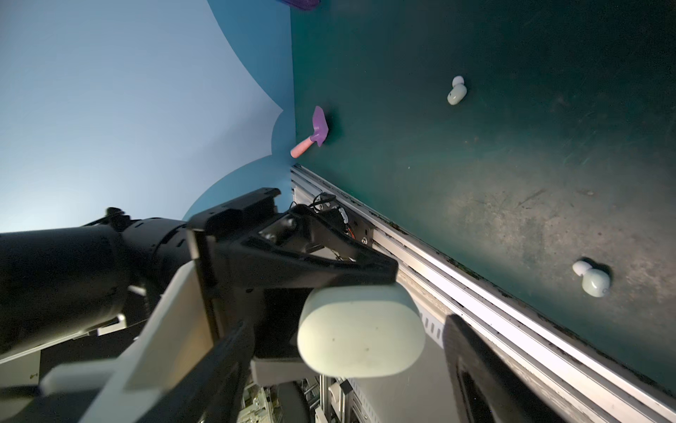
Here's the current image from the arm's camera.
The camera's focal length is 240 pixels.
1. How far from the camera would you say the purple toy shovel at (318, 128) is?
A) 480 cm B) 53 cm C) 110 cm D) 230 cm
B
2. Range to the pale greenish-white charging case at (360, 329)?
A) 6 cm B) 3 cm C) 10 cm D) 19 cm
C
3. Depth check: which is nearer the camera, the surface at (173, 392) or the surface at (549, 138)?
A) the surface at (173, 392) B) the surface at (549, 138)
A
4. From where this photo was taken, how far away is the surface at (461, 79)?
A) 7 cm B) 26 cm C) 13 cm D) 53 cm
B
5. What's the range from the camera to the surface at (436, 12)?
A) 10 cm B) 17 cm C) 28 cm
C
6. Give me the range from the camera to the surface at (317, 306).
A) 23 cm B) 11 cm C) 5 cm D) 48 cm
B
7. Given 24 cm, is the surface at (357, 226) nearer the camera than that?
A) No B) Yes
A
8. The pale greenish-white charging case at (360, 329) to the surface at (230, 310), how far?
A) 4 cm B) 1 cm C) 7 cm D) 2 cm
C
